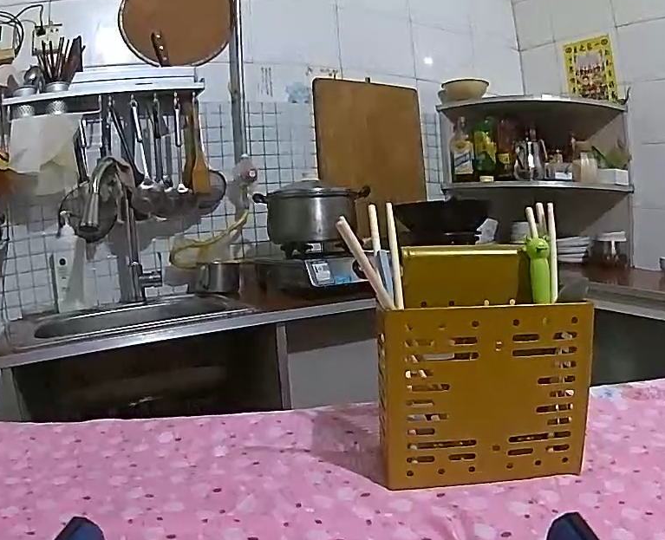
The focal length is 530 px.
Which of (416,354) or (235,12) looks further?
(235,12)

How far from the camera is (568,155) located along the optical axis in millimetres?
1909

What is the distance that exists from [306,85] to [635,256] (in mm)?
1359

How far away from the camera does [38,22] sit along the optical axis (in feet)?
4.34

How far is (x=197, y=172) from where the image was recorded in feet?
4.98

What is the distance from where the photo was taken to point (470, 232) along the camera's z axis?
1.60 meters

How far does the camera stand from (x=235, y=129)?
1.64 meters

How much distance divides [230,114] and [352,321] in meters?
0.80

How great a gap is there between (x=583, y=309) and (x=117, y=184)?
1249 millimetres

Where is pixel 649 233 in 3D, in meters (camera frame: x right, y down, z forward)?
(1.186, -0.187, 1.770)

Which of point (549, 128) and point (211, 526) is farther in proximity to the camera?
point (549, 128)

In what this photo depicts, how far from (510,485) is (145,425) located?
0.35m

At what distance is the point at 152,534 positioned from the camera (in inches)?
11.69

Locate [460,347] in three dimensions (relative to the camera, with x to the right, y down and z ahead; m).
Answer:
(0.085, 0.049, 0.345)

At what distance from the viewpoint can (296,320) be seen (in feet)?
3.88

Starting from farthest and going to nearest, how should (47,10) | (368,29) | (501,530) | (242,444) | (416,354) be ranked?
(368,29), (47,10), (242,444), (416,354), (501,530)

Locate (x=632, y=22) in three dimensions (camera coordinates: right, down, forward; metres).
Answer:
(1.147, -1.025, 1.702)

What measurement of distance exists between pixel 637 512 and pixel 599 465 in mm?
74

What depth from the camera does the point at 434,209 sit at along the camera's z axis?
1.55m

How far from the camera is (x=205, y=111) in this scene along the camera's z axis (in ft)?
5.22

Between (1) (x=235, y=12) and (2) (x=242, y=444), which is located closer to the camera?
(2) (x=242, y=444)

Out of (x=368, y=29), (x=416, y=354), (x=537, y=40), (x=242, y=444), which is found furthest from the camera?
(x=537, y=40)

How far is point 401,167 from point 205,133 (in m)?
0.72
